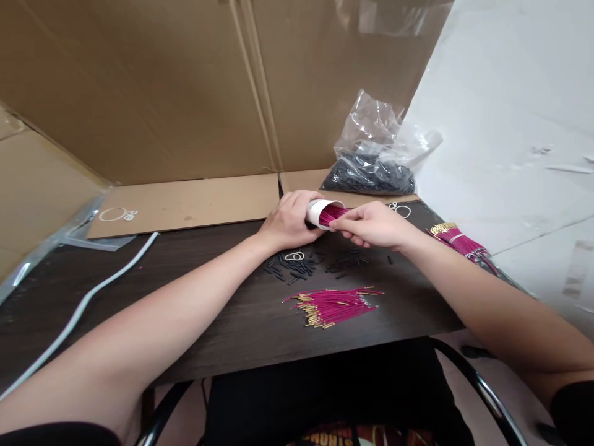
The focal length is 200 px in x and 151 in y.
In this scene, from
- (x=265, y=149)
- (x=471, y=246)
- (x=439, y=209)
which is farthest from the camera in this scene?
(x=265, y=149)

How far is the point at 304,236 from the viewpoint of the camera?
1.158 ft

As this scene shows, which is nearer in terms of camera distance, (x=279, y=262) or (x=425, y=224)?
(x=279, y=262)

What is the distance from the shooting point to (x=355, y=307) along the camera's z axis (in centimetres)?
28.2

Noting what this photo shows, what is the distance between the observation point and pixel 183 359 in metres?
0.266

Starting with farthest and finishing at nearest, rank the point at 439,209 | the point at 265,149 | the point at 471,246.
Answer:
the point at 265,149, the point at 439,209, the point at 471,246

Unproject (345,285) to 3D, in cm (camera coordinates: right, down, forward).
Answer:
(8.0, 13.7, 31.5)

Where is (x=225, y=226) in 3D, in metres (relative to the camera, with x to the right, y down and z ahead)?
(-0.145, 0.010, 0.428)

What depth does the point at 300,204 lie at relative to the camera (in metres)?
0.331

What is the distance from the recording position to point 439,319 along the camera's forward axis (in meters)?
0.262

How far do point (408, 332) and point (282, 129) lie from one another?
0.536 metres

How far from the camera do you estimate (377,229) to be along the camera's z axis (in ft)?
0.807

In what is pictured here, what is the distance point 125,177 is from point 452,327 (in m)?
0.749

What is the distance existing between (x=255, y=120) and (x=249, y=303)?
1.466 feet

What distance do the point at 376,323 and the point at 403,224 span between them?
7.50 inches

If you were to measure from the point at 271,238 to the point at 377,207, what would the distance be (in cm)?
18.2

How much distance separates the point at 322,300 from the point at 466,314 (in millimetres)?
192

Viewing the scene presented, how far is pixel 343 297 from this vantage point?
0.291 meters

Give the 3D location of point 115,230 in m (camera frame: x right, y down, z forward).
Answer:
(-0.352, 0.021, 0.441)

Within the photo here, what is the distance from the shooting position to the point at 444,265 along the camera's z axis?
8.69 inches

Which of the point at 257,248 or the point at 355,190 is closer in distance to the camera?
the point at 257,248

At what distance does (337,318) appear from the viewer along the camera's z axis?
275mm

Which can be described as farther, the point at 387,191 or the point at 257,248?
the point at 387,191
